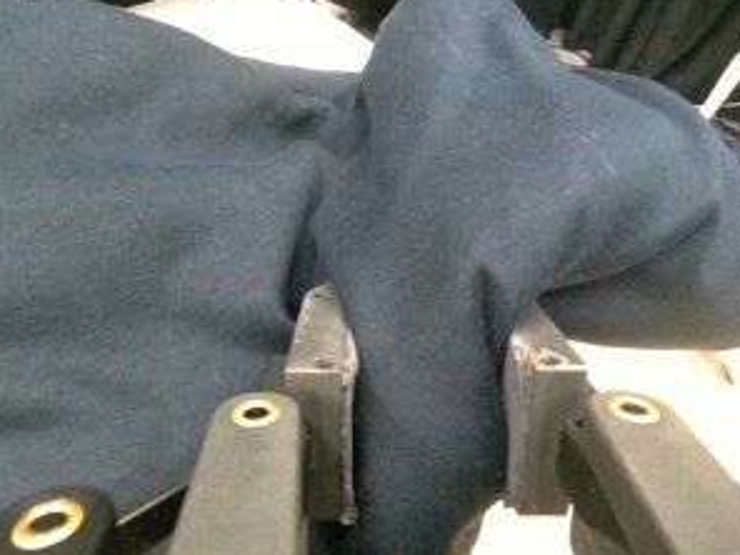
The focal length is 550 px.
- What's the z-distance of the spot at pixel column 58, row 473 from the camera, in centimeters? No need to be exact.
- It's about 8 cm away.
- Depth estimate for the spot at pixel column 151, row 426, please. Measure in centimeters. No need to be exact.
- Maybe 8 cm.
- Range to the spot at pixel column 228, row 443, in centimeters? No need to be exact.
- Close to 6 cm.
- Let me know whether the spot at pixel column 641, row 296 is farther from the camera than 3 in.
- yep
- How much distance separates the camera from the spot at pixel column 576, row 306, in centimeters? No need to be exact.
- Somewhere near 10 cm.
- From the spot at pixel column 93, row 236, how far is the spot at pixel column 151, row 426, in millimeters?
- Somewhere around 32 mm.
